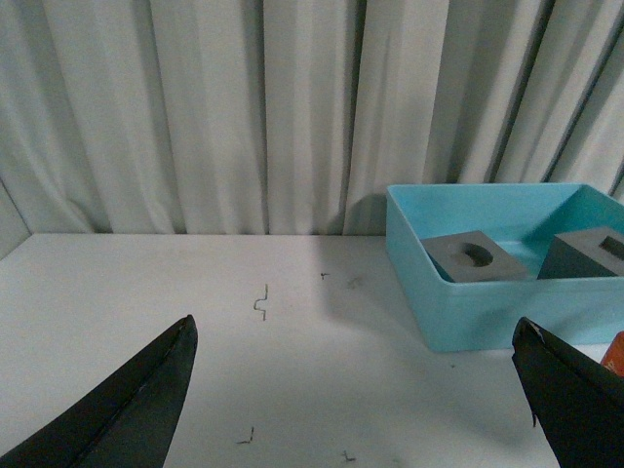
the box near <458, 312> distance from lens ... 39.6 centimeters
the point at <362, 229> camera depth ... 63.4 centimeters
depth to the point at <98, 207> ... 60.7 centimeters
the point at <179, 334> z distance from camera ... 9.0 centimeters
the point at <71, 75> depth ... 47.8 centimeters
